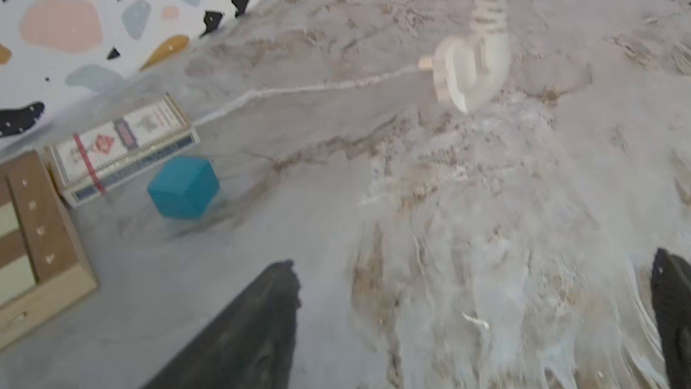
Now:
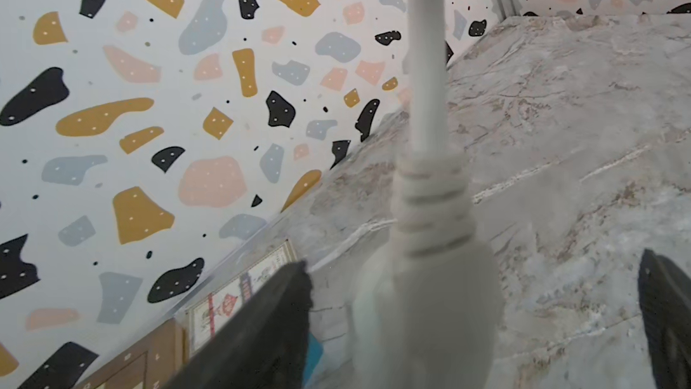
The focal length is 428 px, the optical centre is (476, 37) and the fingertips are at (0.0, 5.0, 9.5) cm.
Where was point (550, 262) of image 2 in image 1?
[428, 133]
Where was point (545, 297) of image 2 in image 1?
[424, 155]
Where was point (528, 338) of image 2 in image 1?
[409, 181]
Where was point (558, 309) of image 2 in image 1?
[433, 163]
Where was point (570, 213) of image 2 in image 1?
[447, 101]
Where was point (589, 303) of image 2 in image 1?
[456, 160]
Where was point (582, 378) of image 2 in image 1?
[448, 205]
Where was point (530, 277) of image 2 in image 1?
[412, 142]
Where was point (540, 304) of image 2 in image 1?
[420, 160]
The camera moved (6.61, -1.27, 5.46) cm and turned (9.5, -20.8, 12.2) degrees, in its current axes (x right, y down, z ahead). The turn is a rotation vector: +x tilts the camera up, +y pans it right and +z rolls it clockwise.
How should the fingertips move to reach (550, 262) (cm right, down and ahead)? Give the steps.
Same point in image 1: (428, 133)
Lens distortion: small
Corrected for the turn = (428, 133) rotated by (-9.5, 20.8, -12.2) degrees = (619, 208)
Parallax in x = 619 − 550 = 69 px
Pixels from centre = 619 − 476 = 143 px
Depth = (focal length × move right − pixels from centre × move ahead) / parallax = (428 × 6.61 − 143 × 5.46) / 69 = (2829.08 − 780.78) / 69 = 2048.3 / 69 = 29.7 cm
Right of the camera ≈ 5.1 cm
Down from the camera ≈ 14.6 cm
Offset = (right, down, depth) − fingertips = (5.1, 14.6, 29.7) − (0.0, 5.0, 9.5) = (5.1, 9.6, 20.2) cm
Between the fingers? no
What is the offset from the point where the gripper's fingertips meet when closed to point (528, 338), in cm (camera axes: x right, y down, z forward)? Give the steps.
Same point in image 1: (409, 181)
Lens distortion: small
Corrected for the turn = (409, 181) rotated by (-9.5, 20.8, -12.2) degrees = (610, 265)
Parallax in x = 610 − 528 = 82 px
Pixels from centre = 610 − 476 = 134 px
Depth = (focal length × move right − pixels from centre × move ahead) / parallax = (428 × 6.61 − 134 × 5.46) / 82 = (2829.08 − 731.64) / 82 = 2097.44 / 82 = 25.6 cm
Right of the camera ≈ 3.1 cm
Down from the camera ≈ 16.8 cm
Offset = (right, down, depth) − fingertips = (3.1, 16.8, 25.6) − (0.0, 5.0, 9.5) = (3.1, 11.8, 16.1) cm
Between the fingers? no
